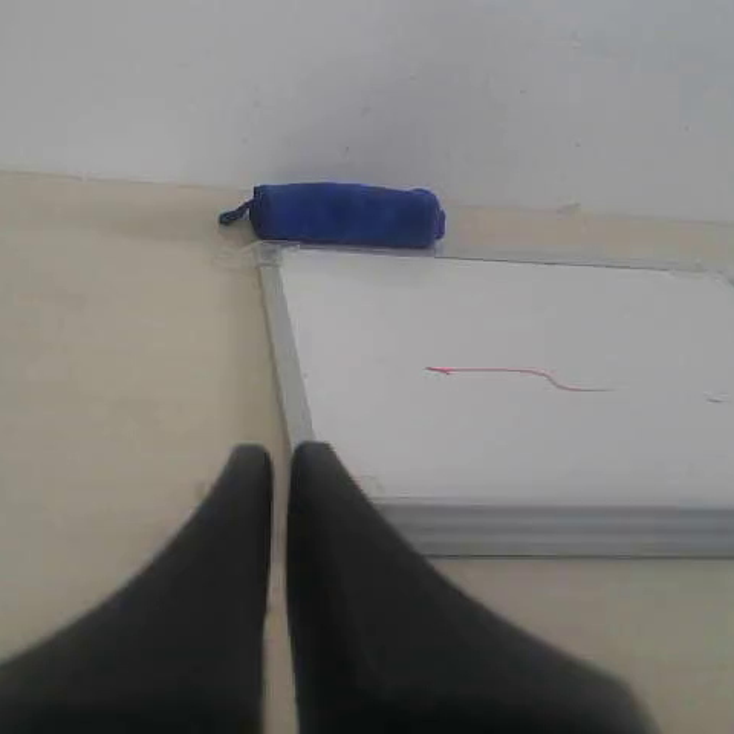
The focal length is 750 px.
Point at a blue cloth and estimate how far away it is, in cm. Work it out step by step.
Pixel: (360, 214)
Edge pixels: (238, 207), (444, 221)
Span in the image = sqrt((444 - 238)^2 + (221 - 207)^2) = 206 px
Actual span: about 16.5 cm
Depth = focal length * actual span / span in the image = 750 * 16.5 / 206 = 60.1 cm
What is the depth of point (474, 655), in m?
0.065
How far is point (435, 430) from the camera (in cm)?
41.6
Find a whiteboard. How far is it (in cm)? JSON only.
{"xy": [604, 419], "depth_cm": 44.3}
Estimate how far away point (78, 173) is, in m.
0.650
